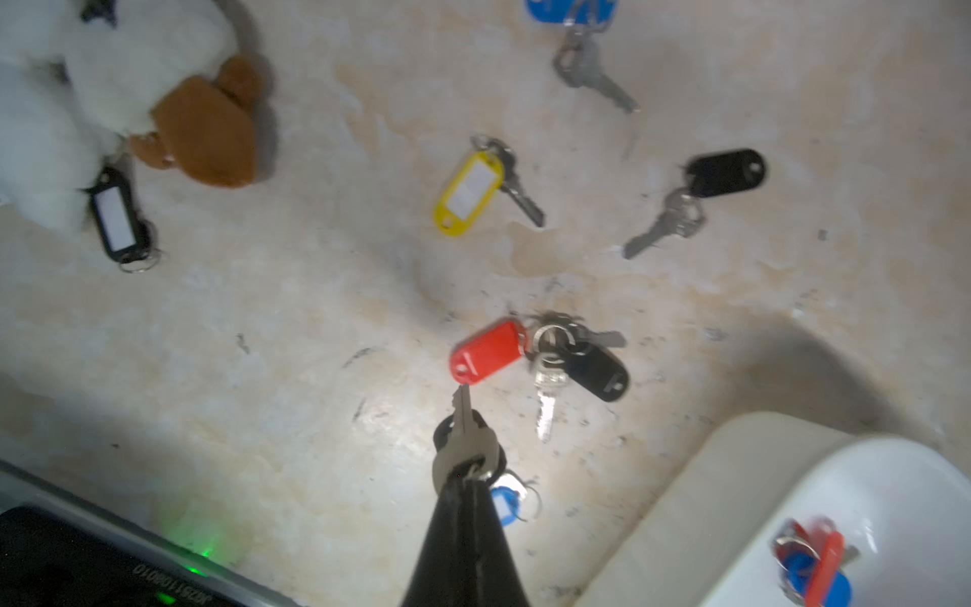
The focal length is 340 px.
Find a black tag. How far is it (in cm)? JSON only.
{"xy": [733, 171], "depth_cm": 19.5}
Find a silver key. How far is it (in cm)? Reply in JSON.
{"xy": [487, 144], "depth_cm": 18.8}
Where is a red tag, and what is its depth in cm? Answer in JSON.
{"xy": [493, 348], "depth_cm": 19.6}
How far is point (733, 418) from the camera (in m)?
0.21
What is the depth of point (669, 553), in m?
0.18
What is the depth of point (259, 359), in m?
0.19
